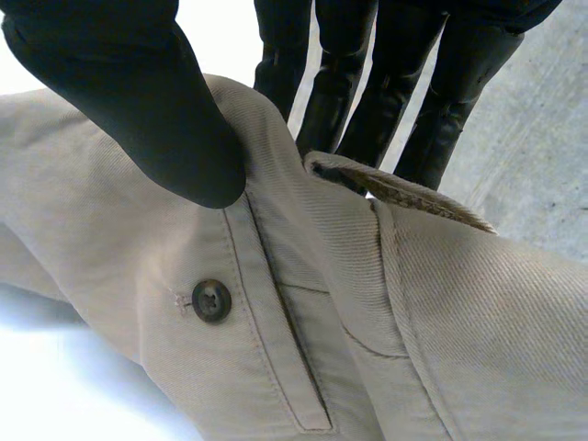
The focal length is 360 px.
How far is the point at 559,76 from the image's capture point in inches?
20.95

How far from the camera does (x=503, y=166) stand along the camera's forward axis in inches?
23.57

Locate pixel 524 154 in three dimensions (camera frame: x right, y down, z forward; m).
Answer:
(0.374, -0.101, 0.576)

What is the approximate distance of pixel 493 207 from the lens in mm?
616

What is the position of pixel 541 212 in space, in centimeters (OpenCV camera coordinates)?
(39.8, -0.8, 56.9)

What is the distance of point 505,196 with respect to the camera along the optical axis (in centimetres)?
60.1

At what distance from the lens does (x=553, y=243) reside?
0.564 metres

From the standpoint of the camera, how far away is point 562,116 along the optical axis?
536 millimetres

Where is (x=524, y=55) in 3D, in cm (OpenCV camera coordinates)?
(36.4, -25.2, 55.8)

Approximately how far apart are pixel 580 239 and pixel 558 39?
29.7 cm

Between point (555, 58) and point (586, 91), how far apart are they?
0.066m

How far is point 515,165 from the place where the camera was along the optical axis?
586mm

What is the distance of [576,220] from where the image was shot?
54.0 cm

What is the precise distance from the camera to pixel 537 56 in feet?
1.791
